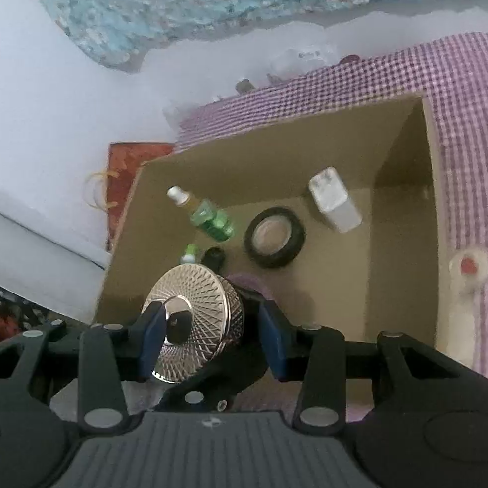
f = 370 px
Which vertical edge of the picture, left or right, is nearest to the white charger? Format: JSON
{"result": "right"}
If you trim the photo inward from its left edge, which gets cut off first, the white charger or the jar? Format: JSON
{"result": "the jar"}
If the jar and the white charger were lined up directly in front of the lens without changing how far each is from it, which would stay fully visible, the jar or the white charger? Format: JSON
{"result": "the jar"}
